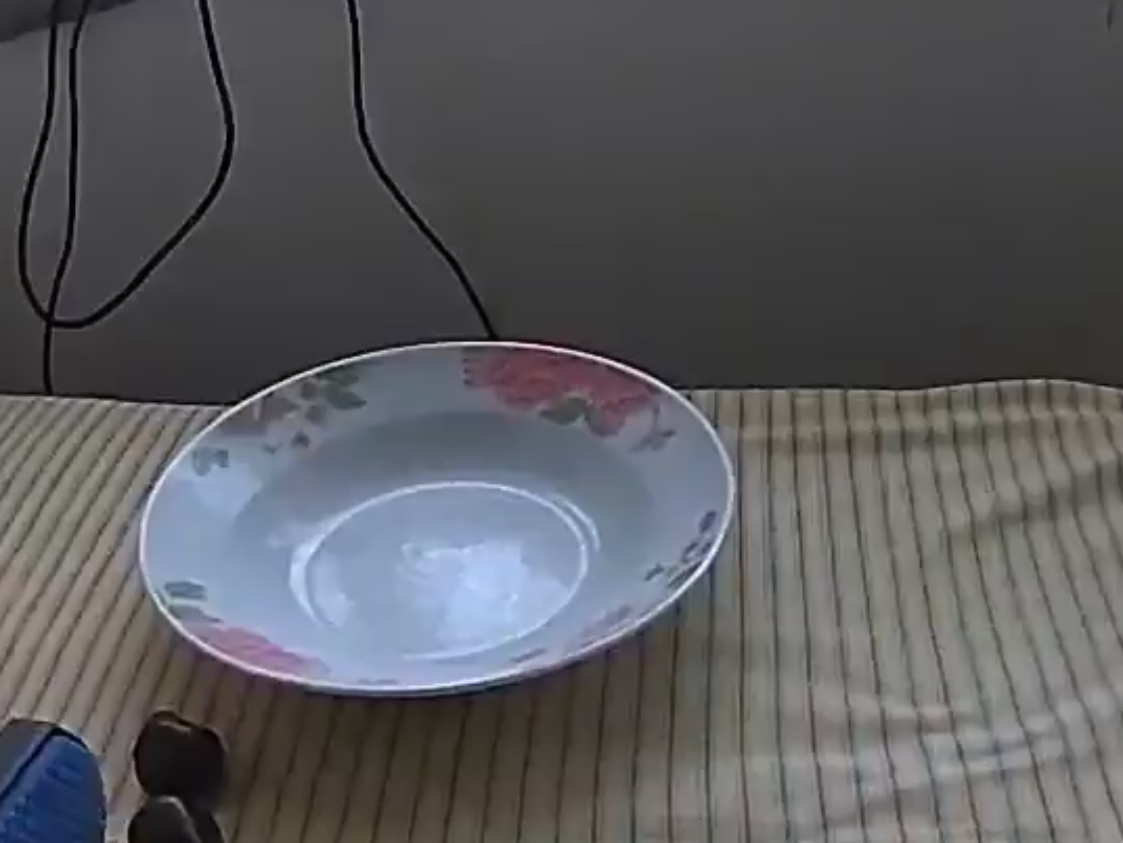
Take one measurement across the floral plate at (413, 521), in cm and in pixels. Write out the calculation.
True size ≈ 17.9 cm
Edges: (143, 520), (730, 520)
Size in pixels = 730 − 143 = 587 px
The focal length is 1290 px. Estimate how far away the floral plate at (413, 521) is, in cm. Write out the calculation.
Depth = focal length × true size / size in pixels = 1290 × 17.9 / 587 = 39.3 cm
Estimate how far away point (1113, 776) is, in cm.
30.8
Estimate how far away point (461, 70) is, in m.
0.58
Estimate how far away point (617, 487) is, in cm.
41.0
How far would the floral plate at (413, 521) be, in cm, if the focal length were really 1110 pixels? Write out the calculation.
Depth = focal length × true size / size in pixels = 1110 × 17.9 / 587 = 33.8 cm
